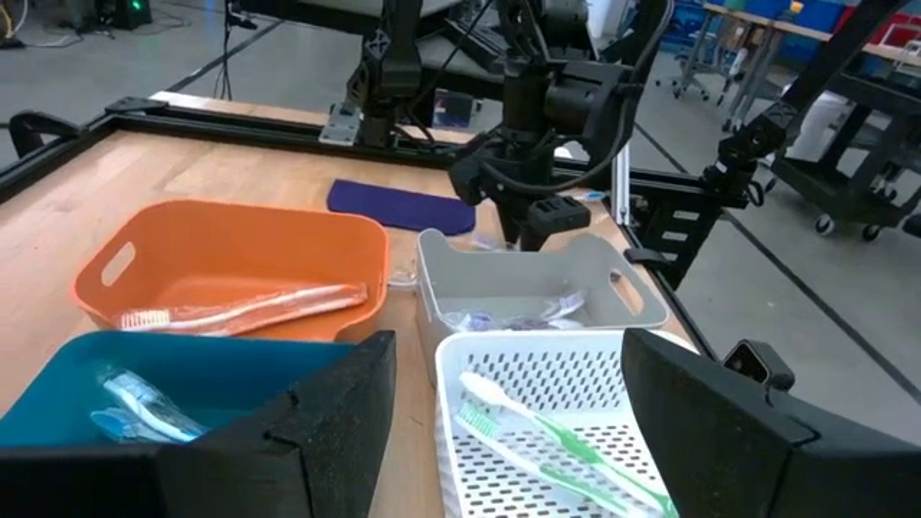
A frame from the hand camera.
* **the toothbrush at (481, 387) axial distance ahead of gripper:** 16.3 cm
* **the blue bin at (219, 374) axial distance ahead of gripper:** 16.6 cm
* **the white slotted tray at (554, 367) axial distance ahead of gripper:** 18.5 cm
* **the grey tray at (504, 282) axial distance ahead of gripper:** 34.3 cm
* **the white slotted tray at (554, 367) lateral side relative to the gripper:** right
* **side shift to align with the blue bin at (219, 374):** left 17.3 cm
